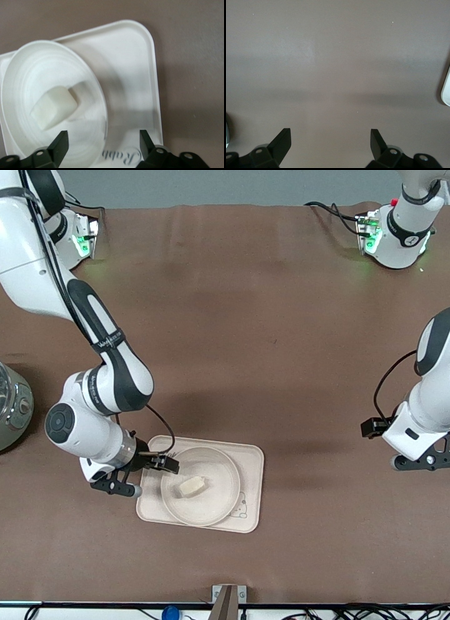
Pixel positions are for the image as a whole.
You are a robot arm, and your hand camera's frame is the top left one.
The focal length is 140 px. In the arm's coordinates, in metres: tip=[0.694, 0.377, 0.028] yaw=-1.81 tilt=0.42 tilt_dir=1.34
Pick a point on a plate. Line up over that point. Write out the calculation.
Plate: at (31, 77)
Where the gripper would land: (112, 125)
Error right in the picture ≈ -0.144 m
Error up in the picture ≈ 0.066 m
Picture right, in the arm's axes = (cos(yaw), sin(yaw)) = (cos(-1.81), sin(-1.81)) = (-0.237, -0.972)
Picture up, in the arm's axes = (-sin(yaw), cos(yaw)) = (0.972, -0.237)
Move = error right · picture right + error up · picture up = -0.144 · (-0.237, -0.972) + 0.066 · (0.972, -0.237) = (0.098, 0.124) m
New position = tip + move = (0.694, 0.377) + (0.098, 0.124) = (0.792, 0.501) m
Length of the move = √(0.098² + 0.124²) = 0.158 m
Already lined up (within 0.02 m)? 0.158 ≥ 0.02, so no
